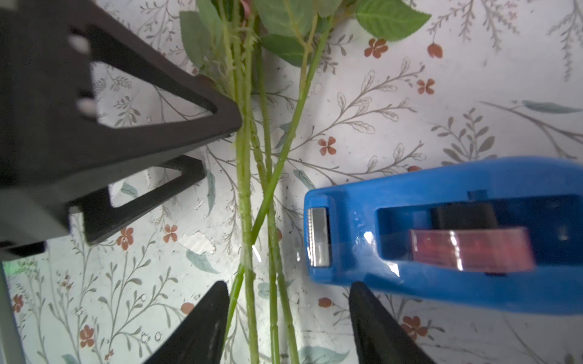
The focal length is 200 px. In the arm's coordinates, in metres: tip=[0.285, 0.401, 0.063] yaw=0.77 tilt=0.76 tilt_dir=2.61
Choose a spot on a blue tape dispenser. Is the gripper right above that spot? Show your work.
Blue tape dispenser: pixel (468, 233)
Spot straight below the gripper: (306, 277)
Error right in the picture ≈ 0.070 m
Error up in the picture ≈ 0.026 m
Picture right, in the arm's axes = (cos(yaw), sin(yaw)) = (cos(0.77), sin(0.77)) = (0.718, 0.696)
Picture up, in the arm's axes = (-sin(yaw), cos(yaw)) = (-0.696, 0.718)
Move = error right · picture right + error up · picture up = 0.070 · (0.718, 0.696) + 0.026 · (-0.696, 0.718) = (0.032, 0.067) m
Target = tip + move = (0.285, 0.401) + (0.032, 0.067) = (0.317, 0.468) m
Distance to move = √(0.032² + 0.067²) = 0.074 m
Lined up (within 0.02 m)? 0.074 ≥ 0.02, so no
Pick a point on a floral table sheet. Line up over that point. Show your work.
Floral table sheet: pixel (470, 91)
Spot straight below the gripper: (306, 277)
Error right in the picture ≈ 0.111 m
Error up in the picture ≈ 0.111 m
Picture right, in the arm's axes = (cos(yaw), sin(yaw)) = (cos(0.77), sin(0.77)) = (0.718, 0.696)
Picture up, in the arm's axes = (-sin(yaw), cos(yaw)) = (-0.696, 0.718)
Move = error right · picture right + error up · picture up = 0.111 · (0.718, 0.696) + 0.111 · (-0.696, 0.718) = (0.002, 0.157) m
Target = tip + move = (0.285, 0.401) + (0.002, 0.157) = (0.287, 0.558) m
Distance to move = √(0.002² + 0.157²) = 0.157 m
Lined up to begin with (within 0.02 m)? 0.157 ≥ 0.02, so no
